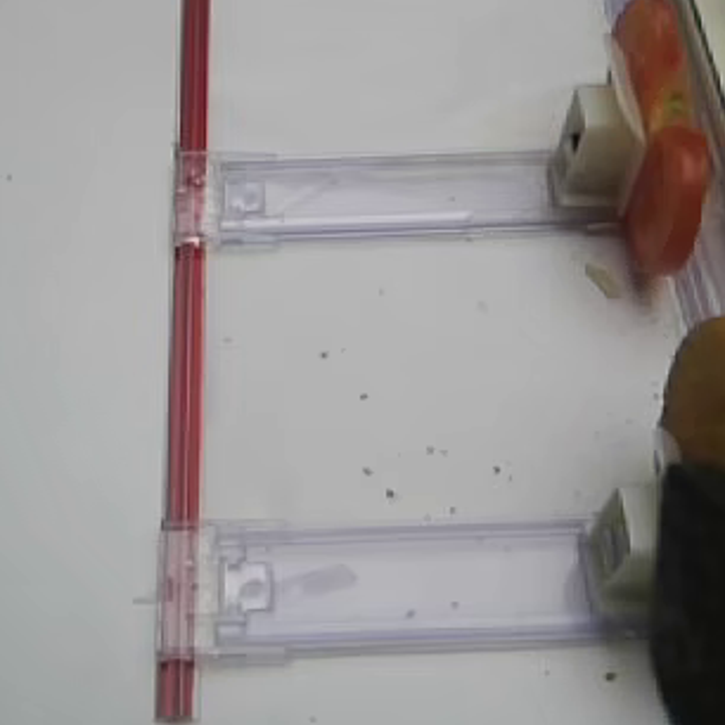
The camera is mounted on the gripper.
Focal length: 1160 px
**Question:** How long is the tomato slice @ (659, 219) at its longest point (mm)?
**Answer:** I'd say 47 millimeters.

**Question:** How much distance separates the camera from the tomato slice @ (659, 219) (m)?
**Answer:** About 0.348 meters.

